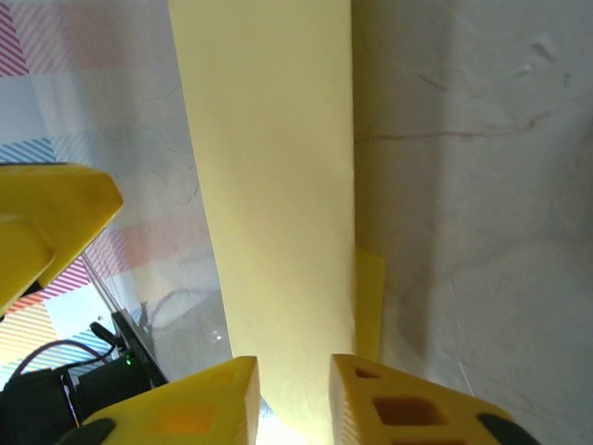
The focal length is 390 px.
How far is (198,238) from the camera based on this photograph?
186 millimetres

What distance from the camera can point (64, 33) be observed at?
0.276 meters

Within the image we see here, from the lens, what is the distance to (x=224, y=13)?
0.112 m

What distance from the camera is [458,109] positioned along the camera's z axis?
0.069m

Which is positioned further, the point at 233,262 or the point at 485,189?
the point at 233,262

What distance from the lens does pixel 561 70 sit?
0.182 feet

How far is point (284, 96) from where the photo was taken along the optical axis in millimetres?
102

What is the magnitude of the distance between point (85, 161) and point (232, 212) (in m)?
0.279

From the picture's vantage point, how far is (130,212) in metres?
0.276

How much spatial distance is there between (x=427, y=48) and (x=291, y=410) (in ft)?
0.458

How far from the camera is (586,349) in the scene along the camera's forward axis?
2.50 inches

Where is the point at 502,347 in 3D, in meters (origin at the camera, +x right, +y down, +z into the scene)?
(0.040, 0.024, 0.075)

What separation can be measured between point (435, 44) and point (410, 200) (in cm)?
3.0

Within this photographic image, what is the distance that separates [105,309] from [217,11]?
0.578 meters

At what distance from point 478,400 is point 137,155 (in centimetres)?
21.0

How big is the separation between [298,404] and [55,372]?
342mm

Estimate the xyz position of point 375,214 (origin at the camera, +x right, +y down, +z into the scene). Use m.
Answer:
(0.018, -0.002, 0.091)

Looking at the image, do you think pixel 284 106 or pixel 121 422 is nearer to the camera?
pixel 121 422

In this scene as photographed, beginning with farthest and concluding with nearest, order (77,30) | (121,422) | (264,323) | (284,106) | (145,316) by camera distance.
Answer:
(145,316), (77,30), (264,323), (284,106), (121,422)

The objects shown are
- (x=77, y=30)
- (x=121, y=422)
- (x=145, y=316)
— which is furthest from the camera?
(x=145, y=316)

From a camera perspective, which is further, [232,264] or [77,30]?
[77,30]

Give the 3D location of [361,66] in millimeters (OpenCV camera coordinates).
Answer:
(14, -33, 82)

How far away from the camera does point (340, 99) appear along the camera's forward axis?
0.284 feet
